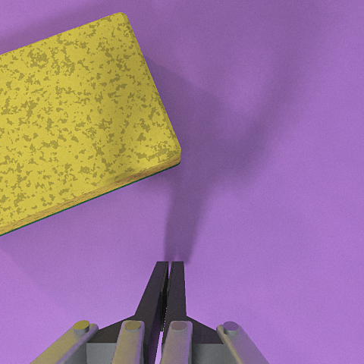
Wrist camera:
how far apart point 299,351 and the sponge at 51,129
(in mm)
170
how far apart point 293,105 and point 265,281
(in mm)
102
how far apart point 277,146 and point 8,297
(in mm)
169
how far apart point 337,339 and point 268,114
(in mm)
130
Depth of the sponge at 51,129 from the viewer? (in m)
0.125
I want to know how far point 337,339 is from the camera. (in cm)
15.1
